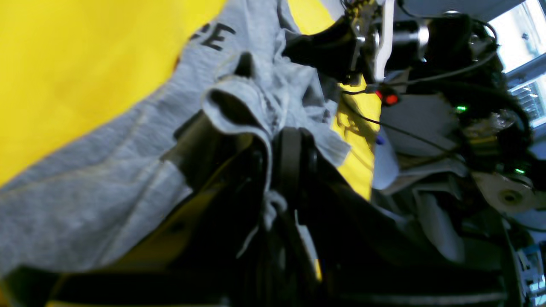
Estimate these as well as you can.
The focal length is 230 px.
**Between point (88, 33) and point (99, 127), how far is it in centimetres?**
6.6 cm.

**Give the depth of point (99, 127) relative to the camera. Give it in centimetres.**
12.3 cm.

**Point (367, 43) to point (183, 17), how far in centimetres?**
18.9 cm.

**Point (331, 113) — depth in centimetres?**
33.4 cm.

**How far from the camera would you say point (88, 33) is in centimetres?**
14.1 cm.

